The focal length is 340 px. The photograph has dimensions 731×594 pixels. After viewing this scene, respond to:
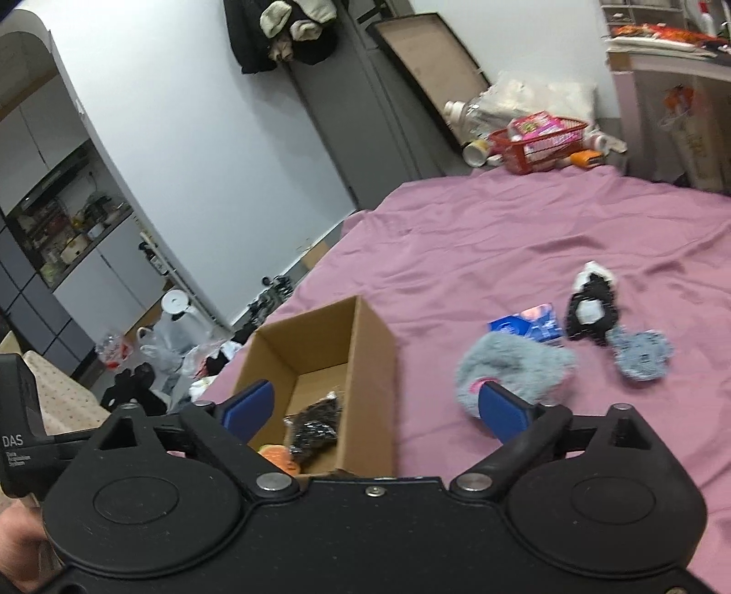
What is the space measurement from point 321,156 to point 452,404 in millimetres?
1592

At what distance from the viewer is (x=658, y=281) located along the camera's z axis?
0.281m

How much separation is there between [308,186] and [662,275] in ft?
5.177

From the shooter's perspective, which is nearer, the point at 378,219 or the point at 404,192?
the point at 378,219

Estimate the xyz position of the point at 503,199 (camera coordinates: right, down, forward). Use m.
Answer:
(0.221, -0.174, 0.540)

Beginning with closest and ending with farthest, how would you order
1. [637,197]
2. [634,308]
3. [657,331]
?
[657,331] < [634,308] < [637,197]

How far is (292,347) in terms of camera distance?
42.4 centimetres

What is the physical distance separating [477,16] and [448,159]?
535 millimetres

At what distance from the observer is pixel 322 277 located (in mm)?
613

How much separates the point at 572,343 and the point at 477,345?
109mm

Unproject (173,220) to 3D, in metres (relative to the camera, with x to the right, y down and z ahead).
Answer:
(-0.824, -0.328, 1.197)

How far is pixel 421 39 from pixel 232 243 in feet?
3.645

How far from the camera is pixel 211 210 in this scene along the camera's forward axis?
1303 millimetres

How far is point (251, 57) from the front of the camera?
3.594ft

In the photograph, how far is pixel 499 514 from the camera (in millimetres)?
47

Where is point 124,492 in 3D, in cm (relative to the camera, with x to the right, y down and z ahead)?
(-4.6, 3.5, 4.2)

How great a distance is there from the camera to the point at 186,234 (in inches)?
48.99

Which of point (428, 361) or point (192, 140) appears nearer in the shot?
point (428, 361)

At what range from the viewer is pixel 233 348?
3.422ft

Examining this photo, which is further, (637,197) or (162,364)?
(162,364)

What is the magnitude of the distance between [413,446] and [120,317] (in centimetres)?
255.9

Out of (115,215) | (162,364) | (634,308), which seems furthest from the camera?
(115,215)

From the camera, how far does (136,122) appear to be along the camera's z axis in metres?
0.968
